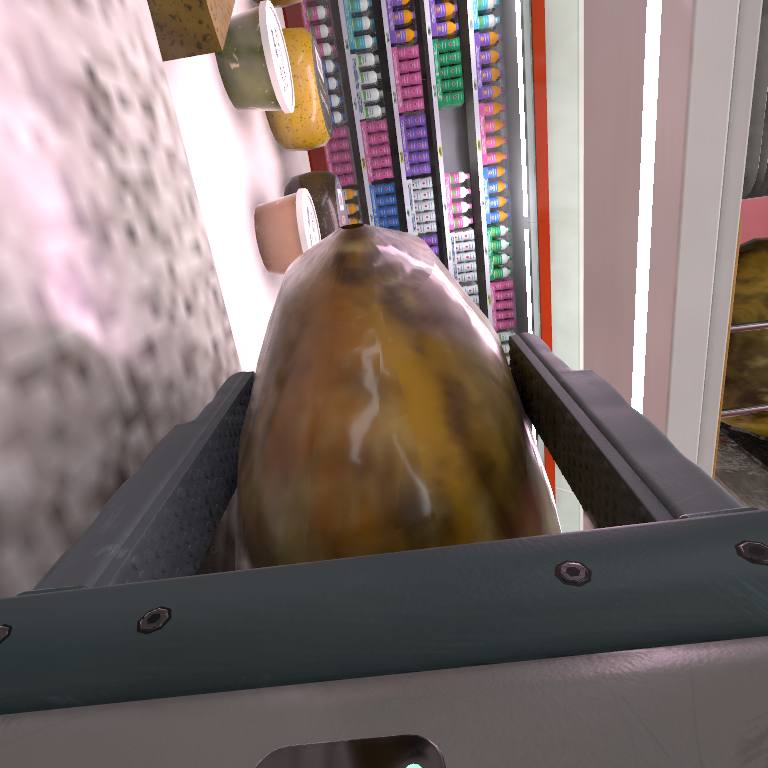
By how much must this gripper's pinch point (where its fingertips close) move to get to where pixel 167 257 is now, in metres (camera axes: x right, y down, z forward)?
(-0.099, -0.056, 0.025)

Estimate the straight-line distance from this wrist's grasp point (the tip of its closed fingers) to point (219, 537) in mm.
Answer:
121

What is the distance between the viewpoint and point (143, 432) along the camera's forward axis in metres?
0.20

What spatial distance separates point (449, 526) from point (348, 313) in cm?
5.4

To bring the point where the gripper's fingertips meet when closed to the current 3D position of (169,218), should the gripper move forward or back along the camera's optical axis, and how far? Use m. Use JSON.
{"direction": "forward", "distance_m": 0.031}

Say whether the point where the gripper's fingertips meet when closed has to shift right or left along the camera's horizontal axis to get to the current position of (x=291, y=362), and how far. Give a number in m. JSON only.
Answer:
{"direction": "left", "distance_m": 0.022}

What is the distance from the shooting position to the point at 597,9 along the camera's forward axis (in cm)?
63.6

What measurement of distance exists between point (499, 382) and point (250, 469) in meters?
0.07

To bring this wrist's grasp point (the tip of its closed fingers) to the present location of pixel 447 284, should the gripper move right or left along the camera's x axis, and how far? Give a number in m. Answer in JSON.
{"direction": "right", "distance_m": 0.019}

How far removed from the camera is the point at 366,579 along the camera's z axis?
0.07 m

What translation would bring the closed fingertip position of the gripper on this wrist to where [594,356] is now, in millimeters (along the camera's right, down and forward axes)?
(330, -42, 591)

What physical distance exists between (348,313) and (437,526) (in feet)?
0.17

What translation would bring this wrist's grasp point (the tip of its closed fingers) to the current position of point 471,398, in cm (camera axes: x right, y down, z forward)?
(2.2, 0.5, -8.1)

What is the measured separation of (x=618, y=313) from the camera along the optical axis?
685mm

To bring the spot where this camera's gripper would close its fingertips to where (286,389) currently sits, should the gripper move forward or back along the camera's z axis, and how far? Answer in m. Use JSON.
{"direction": "back", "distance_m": 0.090}

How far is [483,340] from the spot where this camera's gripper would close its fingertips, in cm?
6.4

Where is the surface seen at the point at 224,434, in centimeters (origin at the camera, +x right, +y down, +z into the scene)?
(-5.2, 1.6, 16.5)

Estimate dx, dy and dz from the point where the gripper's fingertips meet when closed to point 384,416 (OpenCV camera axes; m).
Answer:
(0.000, 0.009, -0.096)

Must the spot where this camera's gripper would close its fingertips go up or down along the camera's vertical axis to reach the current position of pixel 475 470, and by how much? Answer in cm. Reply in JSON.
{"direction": "down", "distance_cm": 2.1}

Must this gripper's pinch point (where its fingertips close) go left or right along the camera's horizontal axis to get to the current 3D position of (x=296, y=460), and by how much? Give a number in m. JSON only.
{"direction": "left", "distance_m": 0.019}
